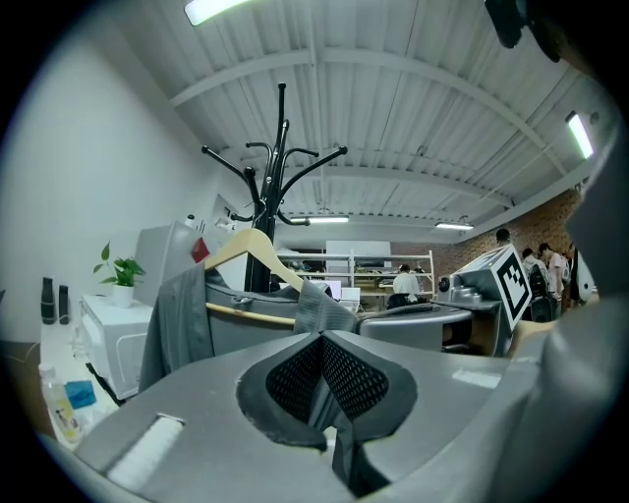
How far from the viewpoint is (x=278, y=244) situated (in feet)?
13.39

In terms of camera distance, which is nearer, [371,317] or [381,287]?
[371,317]

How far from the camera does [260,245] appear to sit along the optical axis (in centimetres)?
26.1

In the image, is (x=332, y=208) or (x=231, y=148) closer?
(x=231, y=148)

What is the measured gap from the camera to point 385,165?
1847 mm

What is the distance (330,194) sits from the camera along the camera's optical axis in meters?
2.67

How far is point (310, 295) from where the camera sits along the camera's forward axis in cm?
24.1

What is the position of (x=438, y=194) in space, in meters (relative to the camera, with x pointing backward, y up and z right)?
(-2.248, 1.155, 2.293)

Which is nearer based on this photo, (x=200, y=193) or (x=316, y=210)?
(x=200, y=193)

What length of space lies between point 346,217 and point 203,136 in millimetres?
2541

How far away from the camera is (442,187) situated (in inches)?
71.56

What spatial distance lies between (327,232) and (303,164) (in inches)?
77.45

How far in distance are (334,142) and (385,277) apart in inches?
104.74

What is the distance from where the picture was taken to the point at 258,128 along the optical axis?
135.7 centimetres

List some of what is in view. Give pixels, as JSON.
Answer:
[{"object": "hanger", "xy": [250, 246]}]

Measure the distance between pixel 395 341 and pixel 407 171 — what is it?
2559 mm

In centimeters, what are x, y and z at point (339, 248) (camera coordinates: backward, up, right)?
(-445.3, 19.7, 65.1)

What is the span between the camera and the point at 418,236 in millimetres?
3466
